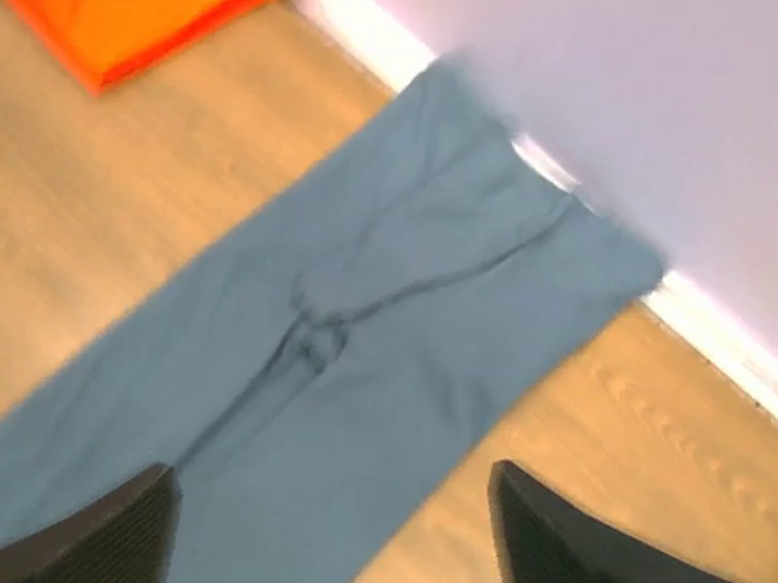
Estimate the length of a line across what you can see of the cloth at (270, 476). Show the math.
Physical size ≈ 24.1 cm
Edges: (114, 325), (363, 566)
Size in pixels = √((363 − 114)² + (566 − 325)²) = 347 px
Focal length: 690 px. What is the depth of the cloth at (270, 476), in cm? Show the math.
Distance = focal length × physical size / size in pixels = 690 × 24.1 / 347 = 47.9 cm
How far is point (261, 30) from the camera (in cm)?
57.5
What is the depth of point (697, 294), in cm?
52.1
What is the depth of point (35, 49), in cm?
55.4
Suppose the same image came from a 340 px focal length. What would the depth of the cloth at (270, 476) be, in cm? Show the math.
Distance = focal length × physical size / size in pixels = 340 × 24.1 / 347 = 23.6 cm
